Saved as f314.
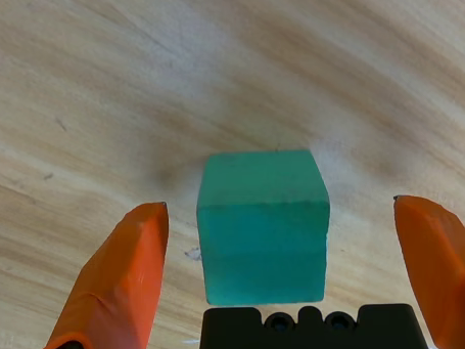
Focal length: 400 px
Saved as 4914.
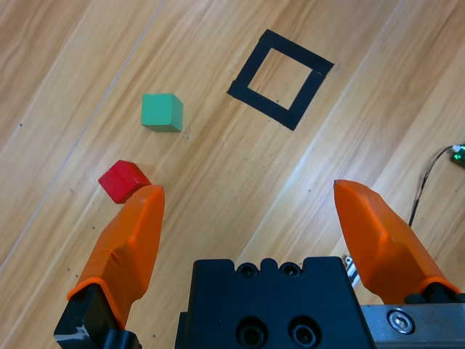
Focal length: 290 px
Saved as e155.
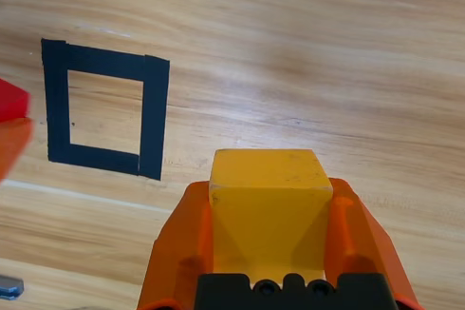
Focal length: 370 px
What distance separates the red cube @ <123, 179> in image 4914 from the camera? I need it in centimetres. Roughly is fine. The red cube @ <123, 179> in image 4914 lies at roughly 35 cm from the camera.
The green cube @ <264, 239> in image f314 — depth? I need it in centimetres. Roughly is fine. The camera sees the green cube @ <264, 239> in image f314 at a depth of 13 cm.
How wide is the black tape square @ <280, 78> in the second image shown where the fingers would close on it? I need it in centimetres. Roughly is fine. The black tape square @ <280, 78> in the second image shown has a width of 10 cm.
